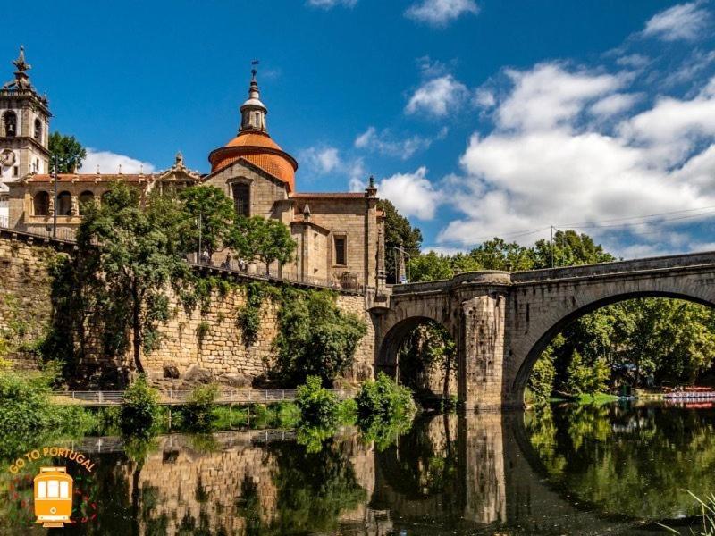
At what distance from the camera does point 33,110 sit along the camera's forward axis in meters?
77.4

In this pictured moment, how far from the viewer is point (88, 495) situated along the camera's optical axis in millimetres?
17141

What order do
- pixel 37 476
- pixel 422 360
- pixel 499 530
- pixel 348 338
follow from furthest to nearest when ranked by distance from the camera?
pixel 422 360
pixel 348 338
pixel 37 476
pixel 499 530

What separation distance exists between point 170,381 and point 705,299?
28.1 metres

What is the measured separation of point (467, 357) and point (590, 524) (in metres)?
28.5

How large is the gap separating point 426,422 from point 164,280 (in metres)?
15.8

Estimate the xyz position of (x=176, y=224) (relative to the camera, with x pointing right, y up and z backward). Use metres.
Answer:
(-9.54, 2.28, -37.56)

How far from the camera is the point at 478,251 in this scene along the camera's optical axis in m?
64.1

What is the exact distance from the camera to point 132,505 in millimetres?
16250

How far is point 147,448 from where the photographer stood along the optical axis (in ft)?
82.4

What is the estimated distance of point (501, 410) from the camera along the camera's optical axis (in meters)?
43.2

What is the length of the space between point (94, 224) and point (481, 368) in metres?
23.7

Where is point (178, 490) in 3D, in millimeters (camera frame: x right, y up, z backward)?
(-4558, -5671, -18125)

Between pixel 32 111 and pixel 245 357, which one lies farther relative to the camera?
pixel 32 111

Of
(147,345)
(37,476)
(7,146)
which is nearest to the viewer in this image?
(37,476)

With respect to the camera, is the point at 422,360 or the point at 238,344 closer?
the point at 238,344

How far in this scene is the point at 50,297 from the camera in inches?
1350

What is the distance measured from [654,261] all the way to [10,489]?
3283 cm

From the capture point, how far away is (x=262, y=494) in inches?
712

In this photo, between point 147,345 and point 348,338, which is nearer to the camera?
point 147,345

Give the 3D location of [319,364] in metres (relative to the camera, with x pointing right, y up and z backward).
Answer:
(-2.25, -5.68, -42.16)

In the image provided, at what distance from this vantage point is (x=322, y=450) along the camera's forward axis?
26.2m

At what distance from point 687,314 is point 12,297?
59865 millimetres
